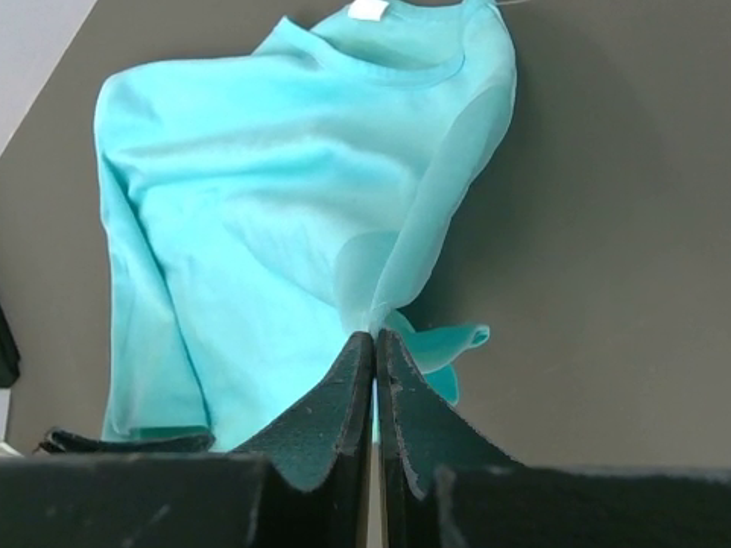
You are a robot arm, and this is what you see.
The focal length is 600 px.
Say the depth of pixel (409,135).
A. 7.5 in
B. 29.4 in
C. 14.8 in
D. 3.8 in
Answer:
C
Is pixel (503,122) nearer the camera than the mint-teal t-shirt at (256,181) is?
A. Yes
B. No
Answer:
A
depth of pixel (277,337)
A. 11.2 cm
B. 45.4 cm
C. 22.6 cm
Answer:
B
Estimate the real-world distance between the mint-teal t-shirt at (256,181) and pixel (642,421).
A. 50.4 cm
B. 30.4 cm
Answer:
B
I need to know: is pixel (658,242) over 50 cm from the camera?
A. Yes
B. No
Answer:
B
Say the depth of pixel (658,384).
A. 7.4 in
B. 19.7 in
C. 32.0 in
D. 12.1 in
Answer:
D
